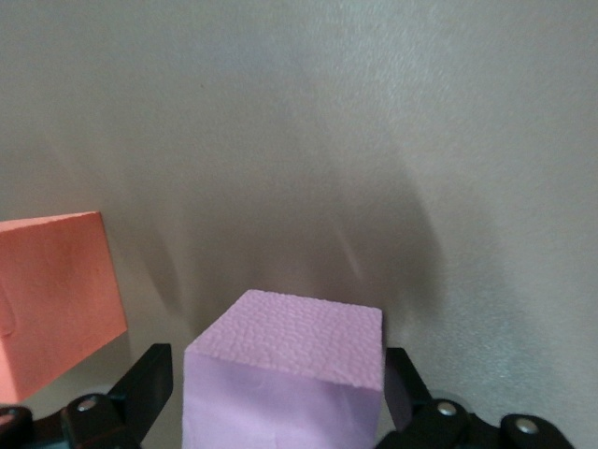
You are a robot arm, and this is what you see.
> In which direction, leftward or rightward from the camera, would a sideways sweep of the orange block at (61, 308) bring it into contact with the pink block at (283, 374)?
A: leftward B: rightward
B: rightward
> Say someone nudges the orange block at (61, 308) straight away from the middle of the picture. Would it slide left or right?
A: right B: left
B: left
